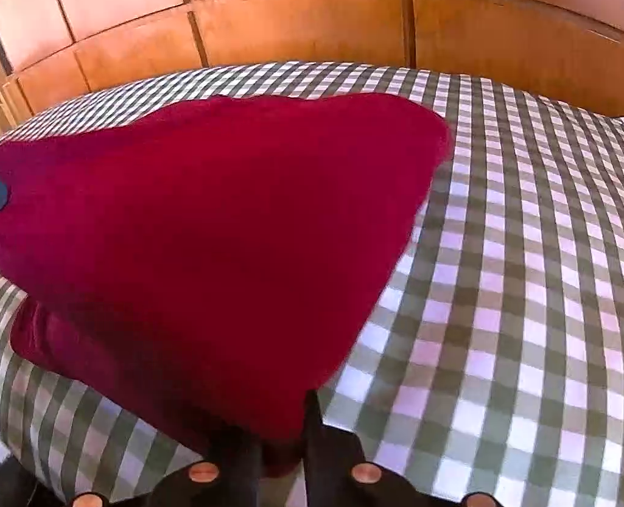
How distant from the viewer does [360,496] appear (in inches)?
2.56

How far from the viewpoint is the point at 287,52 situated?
599mm

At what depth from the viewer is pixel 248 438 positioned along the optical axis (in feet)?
0.284

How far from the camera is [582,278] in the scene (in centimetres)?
19.5

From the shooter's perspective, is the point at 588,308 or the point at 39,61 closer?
the point at 588,308

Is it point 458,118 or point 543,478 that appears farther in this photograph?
point 458,118

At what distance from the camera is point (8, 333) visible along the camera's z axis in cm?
19.9

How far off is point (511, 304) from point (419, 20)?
0.478 m

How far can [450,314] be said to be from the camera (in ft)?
0.605

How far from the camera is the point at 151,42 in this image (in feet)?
2.206

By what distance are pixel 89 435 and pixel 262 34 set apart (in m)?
0.662

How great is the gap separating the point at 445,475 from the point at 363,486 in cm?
8.2

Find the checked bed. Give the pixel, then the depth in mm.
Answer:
(554,299), 187 mm

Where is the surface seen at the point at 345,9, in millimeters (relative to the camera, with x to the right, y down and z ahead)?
(62, -395, 506)

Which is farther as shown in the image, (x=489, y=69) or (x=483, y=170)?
(x=489, y=69)

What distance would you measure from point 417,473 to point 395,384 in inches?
1.68

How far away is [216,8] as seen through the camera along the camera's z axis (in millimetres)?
578

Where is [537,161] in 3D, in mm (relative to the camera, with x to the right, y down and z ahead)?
(209, -93, 295)

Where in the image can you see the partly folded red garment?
(207,244)
